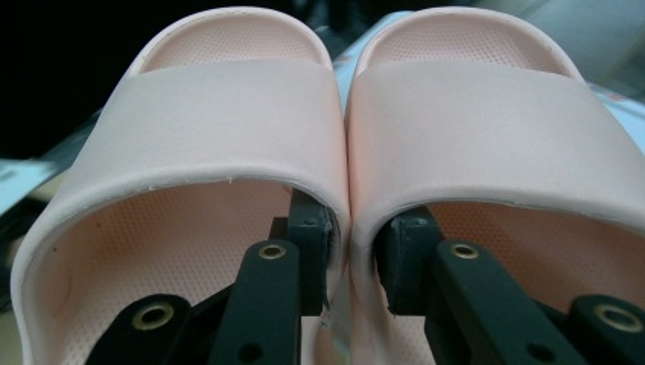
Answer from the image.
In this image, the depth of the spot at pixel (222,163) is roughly 7.9 cm.
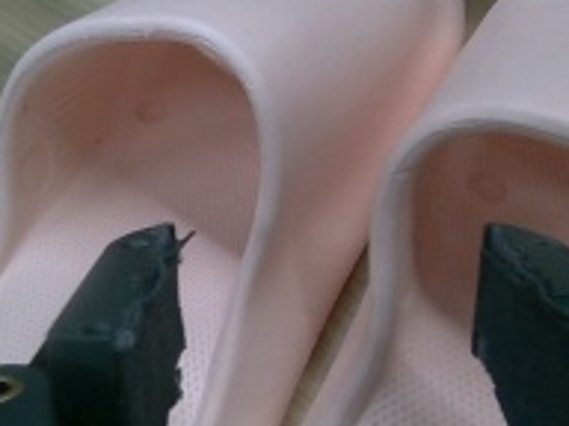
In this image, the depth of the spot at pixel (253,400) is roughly 15.7 cm.
